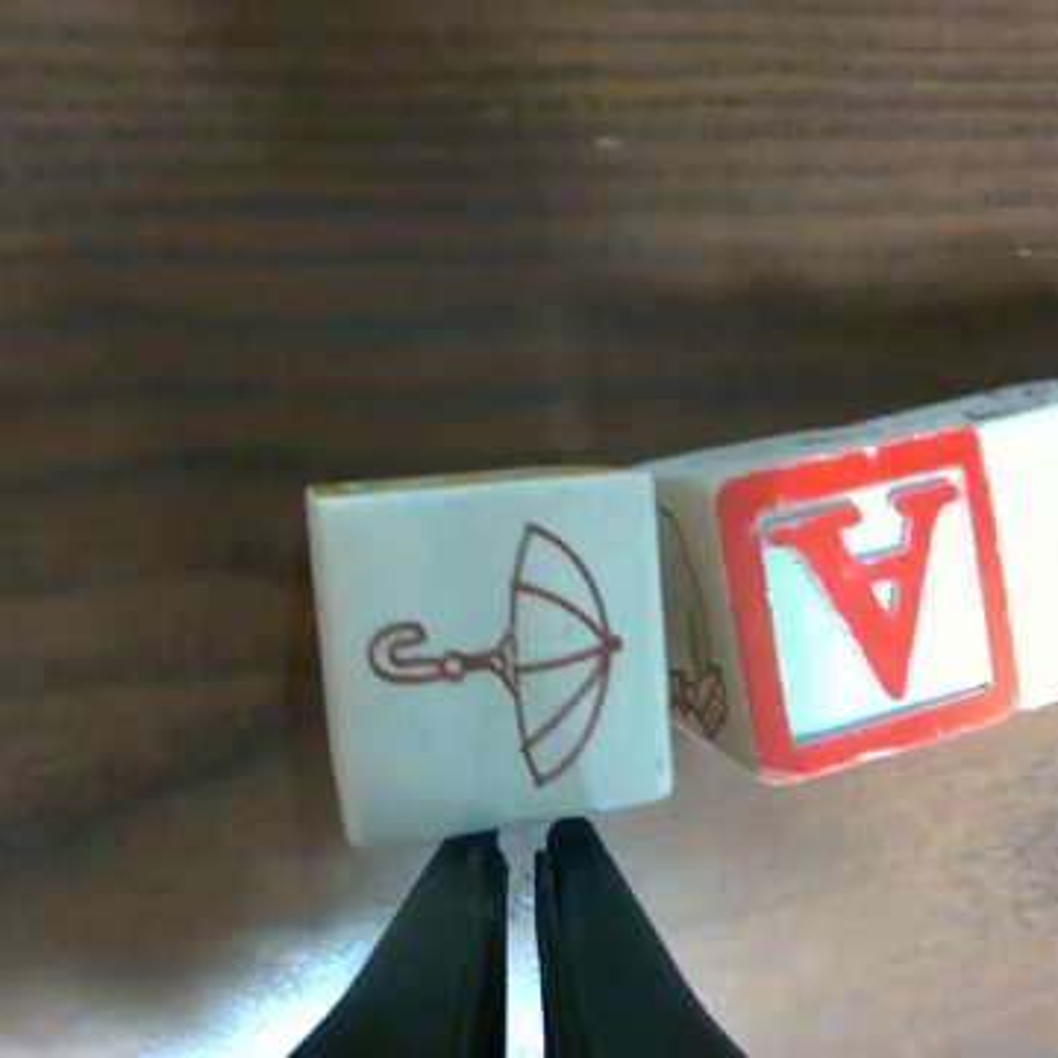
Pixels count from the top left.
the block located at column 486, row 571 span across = 2.9 cm
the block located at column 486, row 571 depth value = 8.1 cm
